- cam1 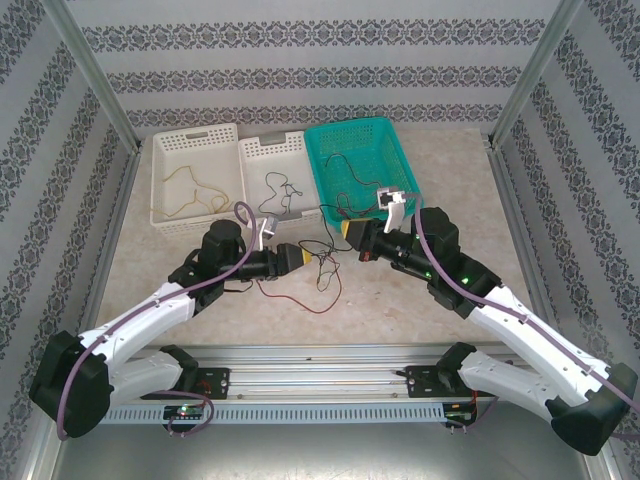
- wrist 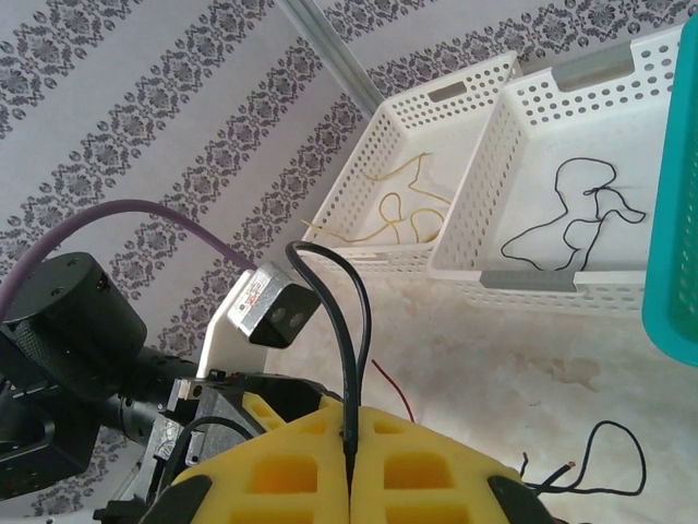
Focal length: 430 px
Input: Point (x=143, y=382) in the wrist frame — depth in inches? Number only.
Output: 9.9
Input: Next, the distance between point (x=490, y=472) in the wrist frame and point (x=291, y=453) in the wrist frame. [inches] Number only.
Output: 1.2
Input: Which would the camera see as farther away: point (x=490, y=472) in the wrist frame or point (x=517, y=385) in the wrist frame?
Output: point (x=517, y=385) in the wrist frame
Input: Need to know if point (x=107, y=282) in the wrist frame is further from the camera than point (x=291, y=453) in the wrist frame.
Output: yes
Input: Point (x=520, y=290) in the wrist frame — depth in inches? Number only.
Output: 14.5
